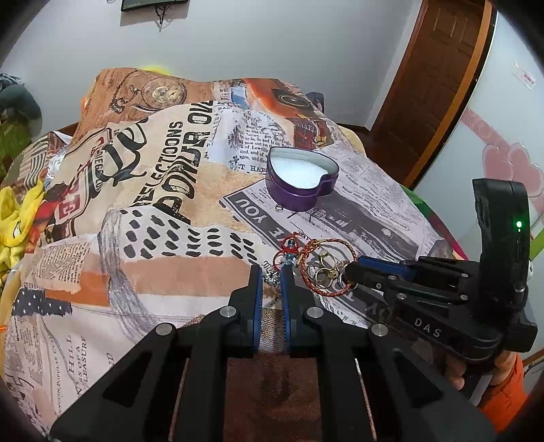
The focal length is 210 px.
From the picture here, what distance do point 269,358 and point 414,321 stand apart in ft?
0.301

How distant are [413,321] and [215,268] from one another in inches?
5.46

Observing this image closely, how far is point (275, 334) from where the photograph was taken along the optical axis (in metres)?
0.118

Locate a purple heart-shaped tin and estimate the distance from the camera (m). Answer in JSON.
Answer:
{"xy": [301, 180], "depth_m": 0.250}

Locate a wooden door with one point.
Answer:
(442, 68)

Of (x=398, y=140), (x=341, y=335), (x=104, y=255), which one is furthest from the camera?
(x=398, y=140)

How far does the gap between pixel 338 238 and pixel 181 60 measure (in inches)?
54.01

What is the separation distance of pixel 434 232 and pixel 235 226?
30.8cm

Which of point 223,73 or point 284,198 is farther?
point 223,73

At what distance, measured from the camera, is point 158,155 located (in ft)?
0.819

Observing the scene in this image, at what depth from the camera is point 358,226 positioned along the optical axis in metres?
0.236

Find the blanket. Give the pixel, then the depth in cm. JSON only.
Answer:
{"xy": [163, 190], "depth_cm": 18.6}

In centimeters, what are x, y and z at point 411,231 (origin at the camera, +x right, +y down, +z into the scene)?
(18.9, 1.7, 24.0)

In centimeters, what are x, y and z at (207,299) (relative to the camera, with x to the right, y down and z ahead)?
(-4.1, 5.0, 12.1)

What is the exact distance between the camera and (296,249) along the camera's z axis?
20.4cm

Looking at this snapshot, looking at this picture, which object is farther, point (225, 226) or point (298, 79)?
point (298, 79)

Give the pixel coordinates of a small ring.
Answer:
(323,277)

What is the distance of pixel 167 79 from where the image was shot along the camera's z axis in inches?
17.19

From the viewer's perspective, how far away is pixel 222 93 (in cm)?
60.7

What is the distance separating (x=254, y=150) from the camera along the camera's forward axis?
0.308 metres

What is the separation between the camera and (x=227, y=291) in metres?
0.130
